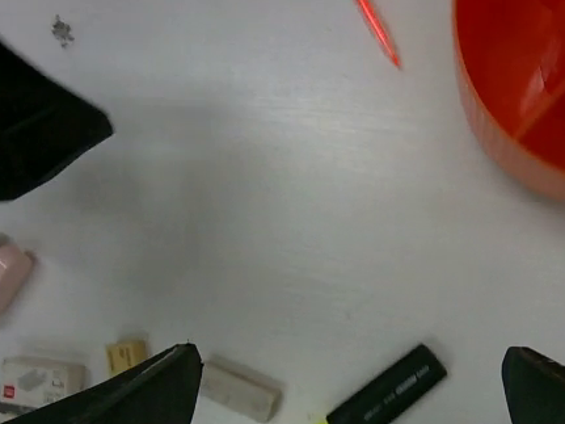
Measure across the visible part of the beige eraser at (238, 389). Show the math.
Actual size ≈ 2.7 cm
Edges: (230, 409), (249, 368)
Size in the image = √((249 − 230)² + (409 − 368)²) = 45 px
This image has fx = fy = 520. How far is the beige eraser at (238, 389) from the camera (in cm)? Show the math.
Distance from the camera = focal length × actual size ÷ size in the image = 520 × 2.7 ÷ 45 = 31.2 cm
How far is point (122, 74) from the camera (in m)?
0.34
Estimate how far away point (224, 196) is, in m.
0.33
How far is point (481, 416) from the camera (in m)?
0.30
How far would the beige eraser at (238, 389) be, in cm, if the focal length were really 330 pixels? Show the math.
Distance from the camera = focal length × actual size ÷ size in the image = 330 × 2.7 ÷ 45 = 19.8 cm
